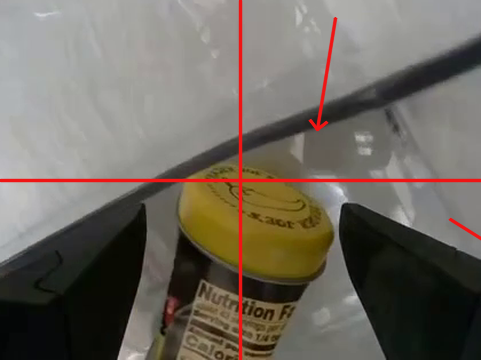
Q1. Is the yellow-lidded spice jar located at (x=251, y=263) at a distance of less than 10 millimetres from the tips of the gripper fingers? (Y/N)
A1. N

